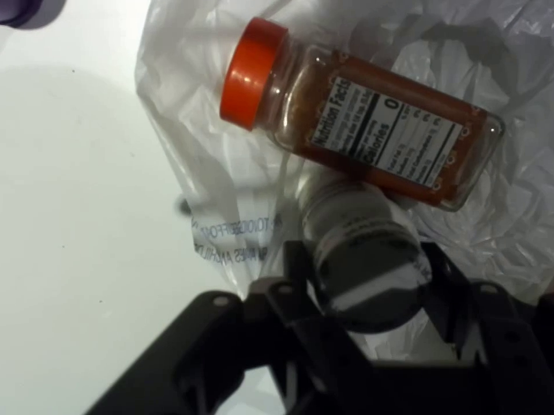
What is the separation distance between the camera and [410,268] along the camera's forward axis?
0.137m

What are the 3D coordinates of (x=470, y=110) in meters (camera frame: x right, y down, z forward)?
(0.073, -0.037, 0.160)

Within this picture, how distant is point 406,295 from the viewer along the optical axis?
5.49 inches

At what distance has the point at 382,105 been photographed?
158 mm

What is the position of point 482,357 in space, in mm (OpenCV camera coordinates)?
(45, 33, 93)

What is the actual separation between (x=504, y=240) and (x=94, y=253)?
8.73 inches

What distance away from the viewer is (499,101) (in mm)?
190

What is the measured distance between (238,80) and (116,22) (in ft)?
0.266

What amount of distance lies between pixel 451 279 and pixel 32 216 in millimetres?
221

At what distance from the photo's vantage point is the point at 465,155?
16.4 centimetres

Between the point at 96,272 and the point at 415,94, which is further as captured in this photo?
the point at 96,272

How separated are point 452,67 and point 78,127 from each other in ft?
0.600

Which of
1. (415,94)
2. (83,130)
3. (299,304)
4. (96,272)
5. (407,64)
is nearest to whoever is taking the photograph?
(299,304)

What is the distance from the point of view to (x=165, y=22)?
0.194m

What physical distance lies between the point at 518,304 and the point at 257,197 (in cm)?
11.4

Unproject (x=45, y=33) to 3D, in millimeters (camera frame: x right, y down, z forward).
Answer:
(-108, -82, 201)

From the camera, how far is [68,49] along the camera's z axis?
203 mm

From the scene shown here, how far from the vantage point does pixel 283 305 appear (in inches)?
4.59

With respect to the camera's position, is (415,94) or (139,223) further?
(139,223)

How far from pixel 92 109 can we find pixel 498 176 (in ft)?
0.656

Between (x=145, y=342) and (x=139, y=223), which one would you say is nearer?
(x=139, y=223)

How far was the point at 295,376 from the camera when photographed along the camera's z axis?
0.102m

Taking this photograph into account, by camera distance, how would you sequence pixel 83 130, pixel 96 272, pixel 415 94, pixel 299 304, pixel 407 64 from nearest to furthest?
pixel 299 304
pixel 415 94
pixel 407 64
pixel 83 130
pixel 96 272
